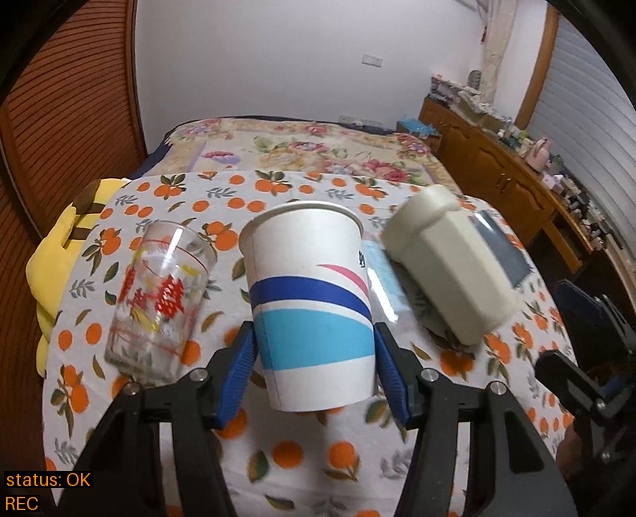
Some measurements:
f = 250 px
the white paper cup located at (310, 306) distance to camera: 9.1 cm
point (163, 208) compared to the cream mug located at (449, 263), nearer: the cream mug located at (449, 263)
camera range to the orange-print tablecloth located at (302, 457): 12.5 cm
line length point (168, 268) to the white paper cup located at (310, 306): 10.2 cm
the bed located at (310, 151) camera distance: 93.3 cm
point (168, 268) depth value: 13.5 cm
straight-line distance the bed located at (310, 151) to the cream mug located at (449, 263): 89.8 cm
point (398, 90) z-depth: 164.2 cm
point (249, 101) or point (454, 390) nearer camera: point (454, 390)
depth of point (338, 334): 8.9 cm
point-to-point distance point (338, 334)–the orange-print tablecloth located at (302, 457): 11.0 cm
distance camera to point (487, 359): 19.1 cm
